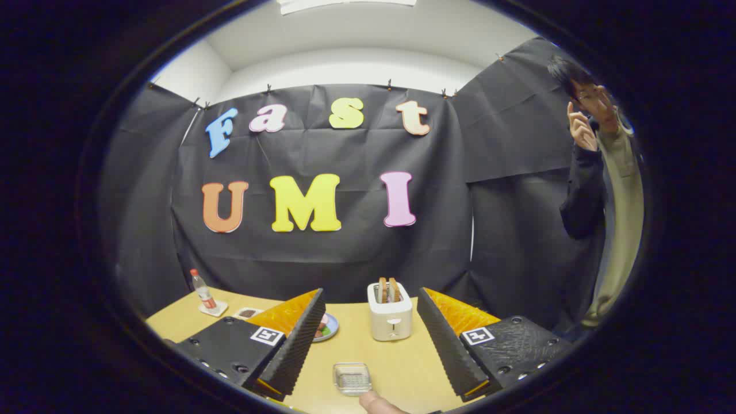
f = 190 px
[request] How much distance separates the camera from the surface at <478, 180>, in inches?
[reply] about 33.4 inches
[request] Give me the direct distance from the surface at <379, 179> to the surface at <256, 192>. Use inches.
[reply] about 25.2 inches
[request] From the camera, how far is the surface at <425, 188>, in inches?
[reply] about 36.8 inches
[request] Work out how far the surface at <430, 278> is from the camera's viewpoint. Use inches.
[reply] about 35.4 inches
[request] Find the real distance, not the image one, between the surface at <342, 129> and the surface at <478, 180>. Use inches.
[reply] about 31.0 inches
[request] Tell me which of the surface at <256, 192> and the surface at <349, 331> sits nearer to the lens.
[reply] the surface at <349, 331>
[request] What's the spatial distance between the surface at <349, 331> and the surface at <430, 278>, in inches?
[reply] about 21.8 inches
